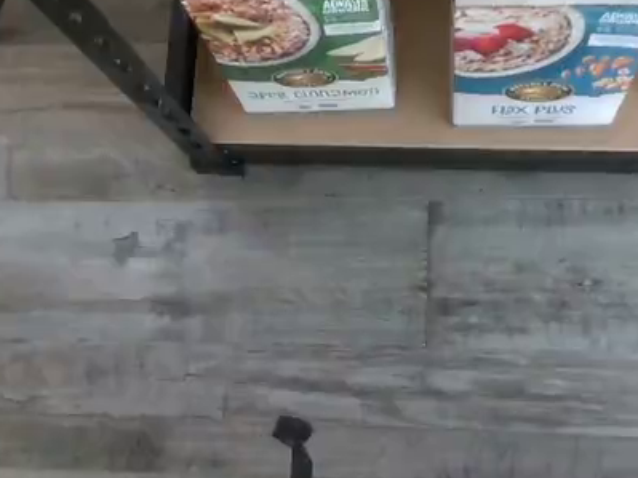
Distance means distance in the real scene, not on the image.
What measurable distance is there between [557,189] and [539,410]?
19.3cm

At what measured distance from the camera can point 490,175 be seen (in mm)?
856

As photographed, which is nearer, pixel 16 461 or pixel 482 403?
pixel 482 403

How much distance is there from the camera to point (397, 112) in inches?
31.39

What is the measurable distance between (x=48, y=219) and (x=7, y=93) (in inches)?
5.29

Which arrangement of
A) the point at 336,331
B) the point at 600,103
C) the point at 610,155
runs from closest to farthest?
the point at 600,103 < the point at 610,155 < the point at 336,331

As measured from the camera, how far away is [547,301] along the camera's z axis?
2.711 ft

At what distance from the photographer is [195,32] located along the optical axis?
823 millimetres

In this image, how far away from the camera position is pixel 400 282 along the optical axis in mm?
850

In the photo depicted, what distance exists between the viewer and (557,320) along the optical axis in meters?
0.822

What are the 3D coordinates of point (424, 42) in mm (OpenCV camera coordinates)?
(88, -163, 805)

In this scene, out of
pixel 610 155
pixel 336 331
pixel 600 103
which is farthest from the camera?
pixel 336 331

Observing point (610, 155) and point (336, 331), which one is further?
point (336, 331)

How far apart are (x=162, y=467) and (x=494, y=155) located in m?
0.398

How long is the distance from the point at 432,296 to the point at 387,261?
0.167 ft

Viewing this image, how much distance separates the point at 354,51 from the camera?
0.682 m

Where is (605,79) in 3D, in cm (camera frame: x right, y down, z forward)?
(20.0, -11.1, 67.6)

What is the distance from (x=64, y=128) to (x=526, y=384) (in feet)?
1.608

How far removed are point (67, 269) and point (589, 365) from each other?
47.7 centimetres

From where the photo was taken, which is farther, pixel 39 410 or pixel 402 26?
pixel 39 410

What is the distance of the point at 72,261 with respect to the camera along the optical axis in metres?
0.901

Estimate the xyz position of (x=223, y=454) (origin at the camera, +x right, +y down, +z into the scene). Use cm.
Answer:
(-8.5, 19.1, 84.7)

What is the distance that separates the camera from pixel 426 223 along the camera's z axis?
33.71 inches
